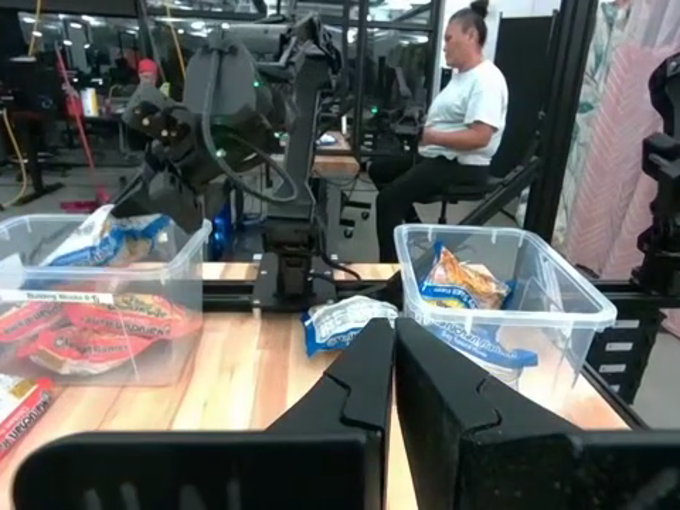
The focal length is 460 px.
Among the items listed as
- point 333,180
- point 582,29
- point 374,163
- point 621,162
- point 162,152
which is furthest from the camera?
point 621,162

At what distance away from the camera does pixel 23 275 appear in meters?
0.455

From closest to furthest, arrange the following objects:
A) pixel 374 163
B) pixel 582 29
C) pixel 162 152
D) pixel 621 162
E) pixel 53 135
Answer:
pixel 162 152 → pixel 582 29 → pixel 374 163 → pixel 621 162 → pixel 53 135

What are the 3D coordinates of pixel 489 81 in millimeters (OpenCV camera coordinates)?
(656, -760, 1993)

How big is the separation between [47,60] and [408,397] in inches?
172.85

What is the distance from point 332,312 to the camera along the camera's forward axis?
1.991ft

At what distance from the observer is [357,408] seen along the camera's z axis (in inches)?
2.49

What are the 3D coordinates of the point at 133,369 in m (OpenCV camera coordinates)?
(-0.229, 0.127, 0.511)

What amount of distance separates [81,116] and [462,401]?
4.171 metres

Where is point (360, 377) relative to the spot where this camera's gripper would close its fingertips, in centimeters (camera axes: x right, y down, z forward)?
(-0.9, 0.0, -3.6)

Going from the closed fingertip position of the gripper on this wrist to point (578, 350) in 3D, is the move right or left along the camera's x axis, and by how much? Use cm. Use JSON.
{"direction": "right", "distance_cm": 20.4}

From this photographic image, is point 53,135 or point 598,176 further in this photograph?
point 53,135

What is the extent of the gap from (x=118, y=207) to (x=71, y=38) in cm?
434.8

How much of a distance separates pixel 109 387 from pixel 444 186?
195.9 centimetres

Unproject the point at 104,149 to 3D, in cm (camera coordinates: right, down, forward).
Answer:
(-218.4, -97.7, 426.8)

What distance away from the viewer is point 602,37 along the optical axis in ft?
9.605

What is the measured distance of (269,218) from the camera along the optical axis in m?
0.655

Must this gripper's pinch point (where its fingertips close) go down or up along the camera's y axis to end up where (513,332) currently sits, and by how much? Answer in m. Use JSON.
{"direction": "down", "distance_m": 0.050}

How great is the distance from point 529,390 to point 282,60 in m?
0.468

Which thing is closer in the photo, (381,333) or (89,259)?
(381,333)

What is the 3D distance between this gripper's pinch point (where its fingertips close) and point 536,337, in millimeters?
345

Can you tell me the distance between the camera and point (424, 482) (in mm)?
79

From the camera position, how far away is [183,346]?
54.4 centimetres

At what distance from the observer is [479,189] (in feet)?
7.515

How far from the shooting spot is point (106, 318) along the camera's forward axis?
1.584 feet

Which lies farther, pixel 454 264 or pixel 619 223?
pixel 619 223

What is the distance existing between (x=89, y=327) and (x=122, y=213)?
13.1 centimetres
